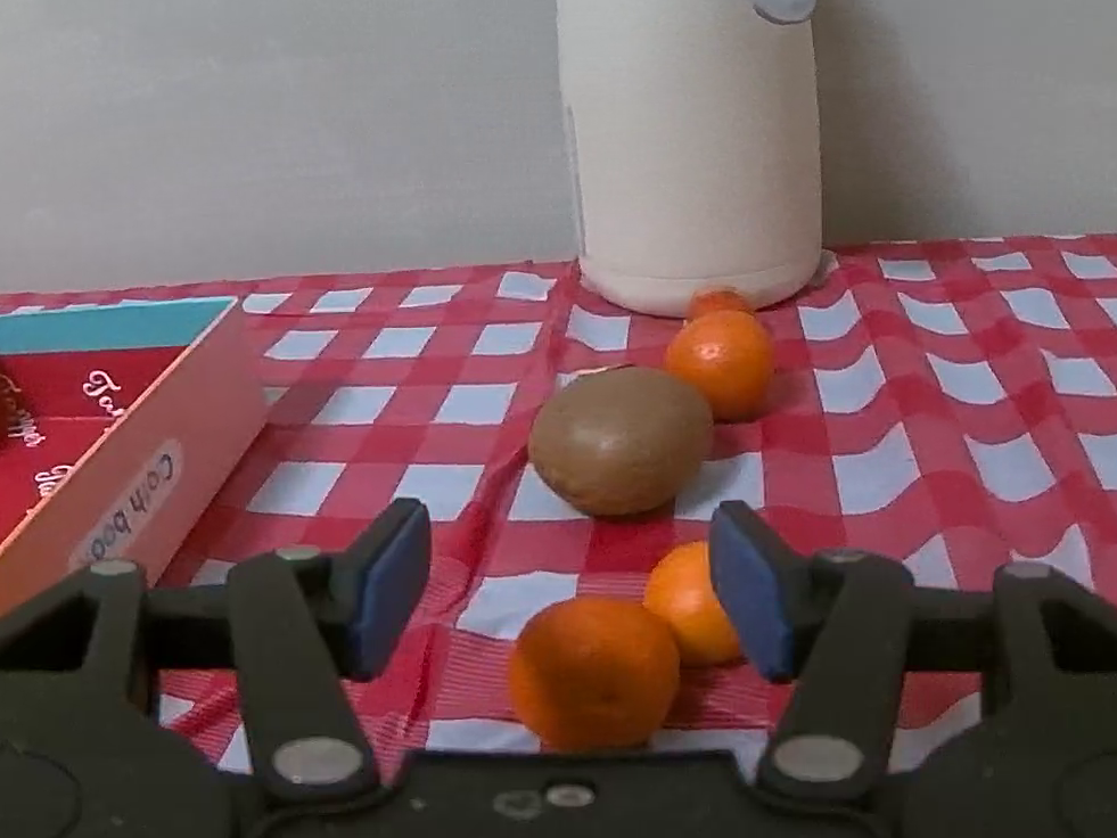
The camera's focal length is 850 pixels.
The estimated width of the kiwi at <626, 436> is 53 millimeters.
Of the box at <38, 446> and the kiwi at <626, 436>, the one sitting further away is the box.
